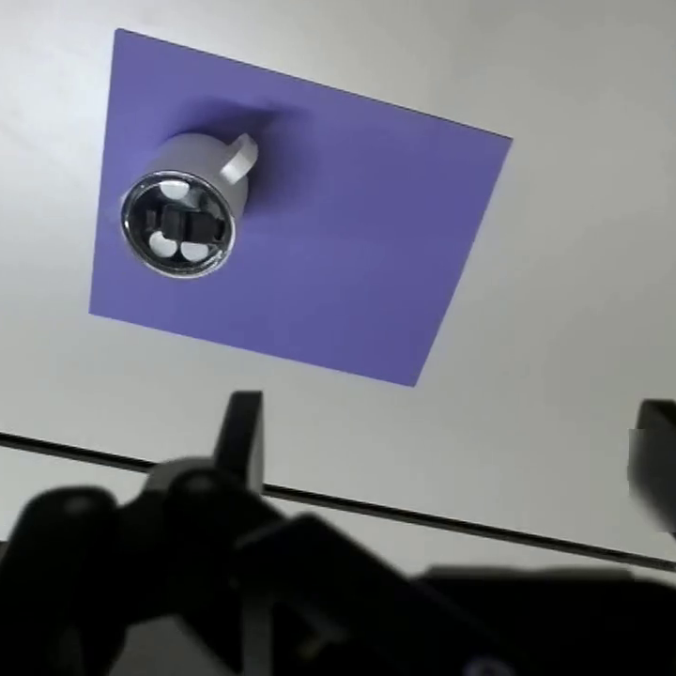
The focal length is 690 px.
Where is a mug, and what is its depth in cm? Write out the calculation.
Location: (188, 195)
Endpoints: (163, 273), (204, 136)
Span in the image = sqrt((204 - 163)^2 + (273 - 136)^2) = 143 px
Real span ≈ 11.4 cm
Distance from the camera = focal length * real span / span in the image = 690 * 11.4 / 143 = 55.0 cm
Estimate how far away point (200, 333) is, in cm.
67.8
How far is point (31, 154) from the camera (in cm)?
58.4
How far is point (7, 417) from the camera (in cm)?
73.7
